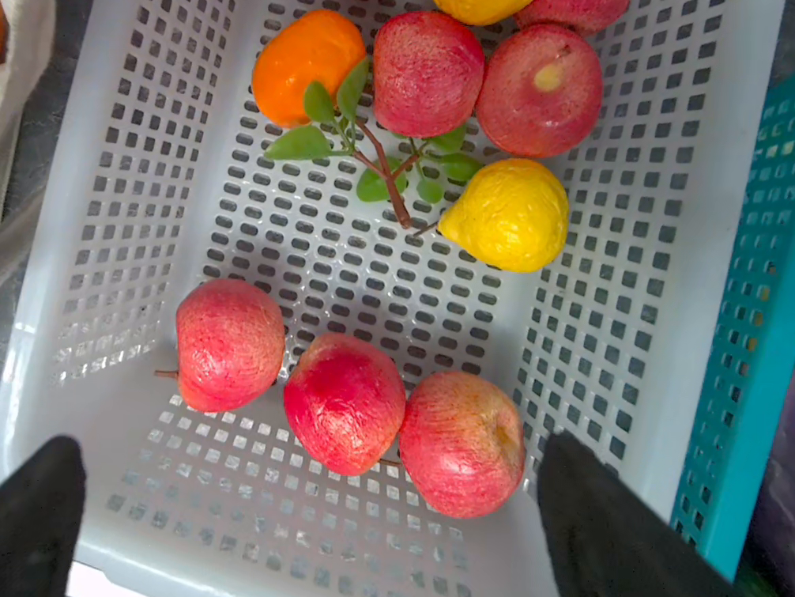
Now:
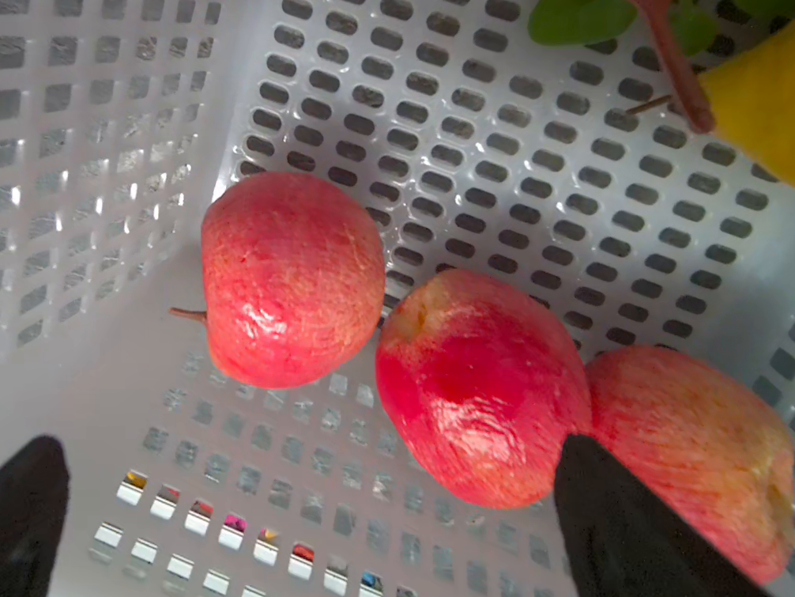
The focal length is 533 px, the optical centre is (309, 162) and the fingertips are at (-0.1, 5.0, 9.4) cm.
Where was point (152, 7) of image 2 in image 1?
[155, 189]
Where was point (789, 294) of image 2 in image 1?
[519, 335]
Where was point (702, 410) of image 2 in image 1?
[458, 390]
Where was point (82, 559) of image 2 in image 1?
[102, 510]
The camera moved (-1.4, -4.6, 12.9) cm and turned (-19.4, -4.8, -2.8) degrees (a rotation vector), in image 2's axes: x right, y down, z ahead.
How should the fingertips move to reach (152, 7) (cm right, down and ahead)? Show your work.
In image 1: (155, 189)
Lens distortion: small
With the camera's turn undone = (155, 189) rotated by (19.4, 4.8, 2.8) degrees = (201, -1)
Disparity in x = 201 - 152 = 49 px
Pixels from centre = 201 - 309 = -108 px
Depth = (focal length · move right - pixels from centre · move ahead) / disparity = (533 · (-1.4) - (-108) · 12.9) / 49 = (-746.2 - (-1393.2)) / 49 = 647 / 49 = 13.2 cm
Right of the camera ≈ -3.9 cm
Down from the camera ≈ -3.6 cm
Offset = (right, down, depth) - fingertips = (-3.9, -3.6, 13.2) - (-0.1, 5.0, 9.4) = (-3.8, -8.6, 3.8) cm
Between the fingers? no
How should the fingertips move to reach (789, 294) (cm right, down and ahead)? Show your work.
In image 1: (519, 335)
Lens distortion: small
With the camera's turn undone = (519, 335) rotated by (19.4, 4.8, 2.8) degrees = (556, 162)
Disparity in x = 556 - 789 = -233 px
Pixels from centre = 556 - 309 = 247 px
Depth = (focal length · move right - pixels from centre · move ahead) / disparity = (533 · (-1.4) - 247 · 12.9) / (-233) = (-746.2 - 3186.3) / (-233) = -3932.5 / (-233) = 16.9 cm
Right of the camera ≈ 15.2 cm
Down from the camera ≈ 3.9 cm
Offset = (right, down, depth) - fingertips = (15.2, 3.9, 16.9) - (-0.1, 5.0, 9.4) = (15.3, -1.1, 7.5) cm
Between the fingers? no
